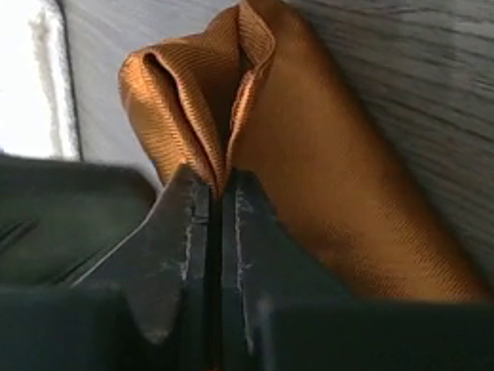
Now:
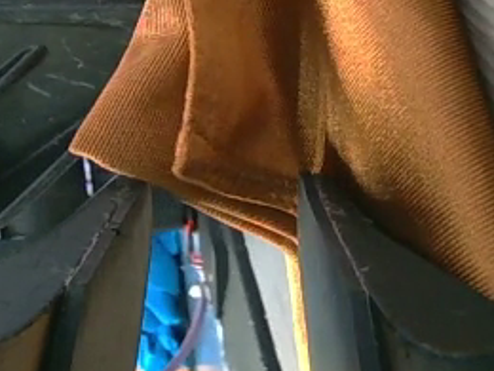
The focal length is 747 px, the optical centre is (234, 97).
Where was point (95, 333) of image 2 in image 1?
on the gripper
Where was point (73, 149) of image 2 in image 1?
moved
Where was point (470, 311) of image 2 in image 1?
on the gripper
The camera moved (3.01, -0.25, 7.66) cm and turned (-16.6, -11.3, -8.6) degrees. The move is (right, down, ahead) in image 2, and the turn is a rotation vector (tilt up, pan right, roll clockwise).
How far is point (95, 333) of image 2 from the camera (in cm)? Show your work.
Same point in image 1: it moves with the camera, so can't triangulate
Depth ≈ 9.1 cm
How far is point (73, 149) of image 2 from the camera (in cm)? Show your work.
Same point in image 1: it moved, so can't triangulate
Depth ≈ 13.5 cm
